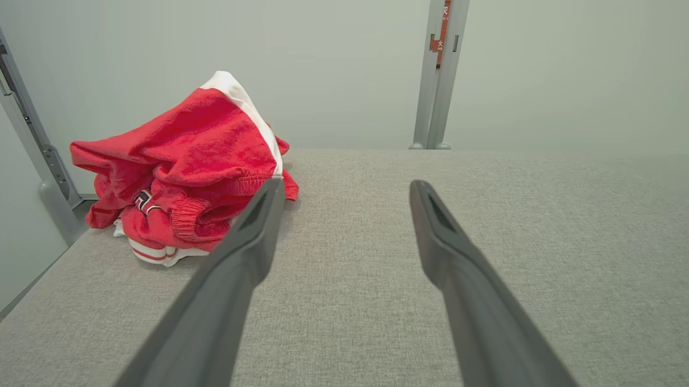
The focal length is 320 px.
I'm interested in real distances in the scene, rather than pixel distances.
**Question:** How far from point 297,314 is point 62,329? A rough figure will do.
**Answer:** Approx. 0.19 metres

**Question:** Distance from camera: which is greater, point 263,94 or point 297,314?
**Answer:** Point 263,94

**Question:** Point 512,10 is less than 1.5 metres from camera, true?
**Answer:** Yes

